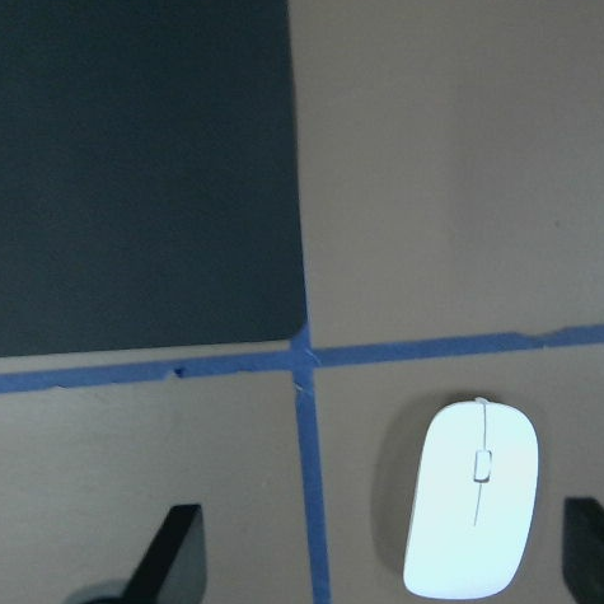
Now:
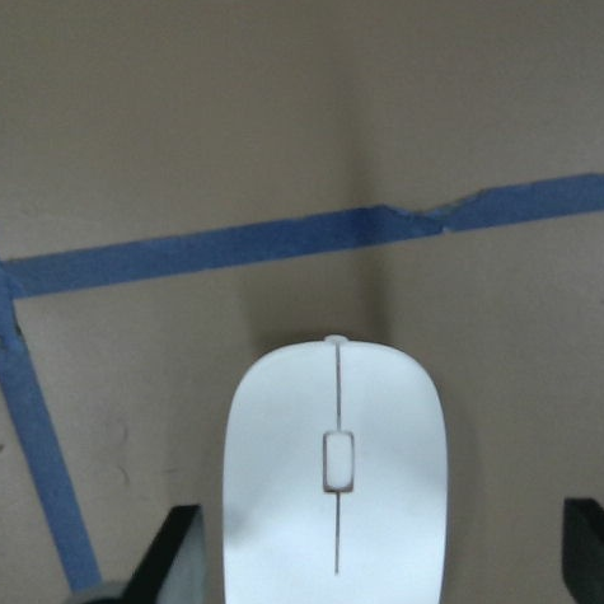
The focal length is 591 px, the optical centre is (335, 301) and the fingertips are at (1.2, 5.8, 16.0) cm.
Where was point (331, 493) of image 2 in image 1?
[477, 482]
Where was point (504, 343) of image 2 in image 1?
[569, 408]
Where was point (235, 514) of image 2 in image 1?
[423, 489]
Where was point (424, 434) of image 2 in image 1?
[527, 454]
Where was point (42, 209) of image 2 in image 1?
[337, 324]
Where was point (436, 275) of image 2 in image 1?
[537, 369]
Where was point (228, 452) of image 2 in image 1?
[423, 456]
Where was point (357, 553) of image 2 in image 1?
[486, 515]
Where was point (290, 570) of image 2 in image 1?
[449, 522]
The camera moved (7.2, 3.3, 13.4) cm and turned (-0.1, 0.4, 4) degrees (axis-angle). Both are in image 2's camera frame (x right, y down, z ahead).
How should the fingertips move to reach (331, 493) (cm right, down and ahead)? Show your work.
Match in image 1: (477, 482)
Lens distortion: small
Corrected for the turn = (477, 482) rotated by (0.1, -0.4, -4) degrees = (485, 470)
Shift in x = 485 - 331 = 154 px
Pixels from centre = 485 - 335 = 150 px
Depth = (focal length * move right - pixels from centre * move ahead) / shift = (591 * 7.2 - 150 * 13.4) / 154 = (4255.2 - 2010) / 154 = 2245.2 / 154 = 14.6 cm
Right of the camera = (x - centre x) * depth / focal length = (331 - 335) * 14.6 / 591 = -0.1 cm
Down from the camera = (y - centre y) * depth / focal length = (493 - 301) * 14.6 / 591 = 4.7 cm
Offset = (right, down, depth) - fingertips = (-0.1, 4.7, 14.6) - (1.2, 5.8, 16.0) = (-1.3, -1.1, -1.4) cm
Is that point where the fingertips would close? maybe
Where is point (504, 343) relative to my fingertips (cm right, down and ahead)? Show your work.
Match in image 1: (569, 408)
Lens distortion: small
Corrected for the turn = (569, 408) rotated by (0.1, -0.4, -4) degrees = (571, 390)
Shift in x = 571 - 504 = 67 px
Pixels from centre = 571 - 335 = 236 px
Depth = (focal length * move right - pixels from centre * move ahead) / shift = (591 * 7.2 - 236 * 13.4) / 67 = (4255.2 - 3162.4) / 67 = 1092.8 / 67 = 16.3 cm
Right of the camera = (x - centre x) * depth / focal length = (504 - 335) * 16.3 / 591 = 4.7 cm
Down from the camera = (y - centre y) * depth / focal length = (343 - 301) * 16.3 / 591 = 1.2 cm
Offset = (right, down, depth) - fingertips = (4.7, 1.2, 16.3) - (1.2, 5.8, 16.0) = (3.5, -4.6, 0.3) cm
Is that point where the fingertips would close? no
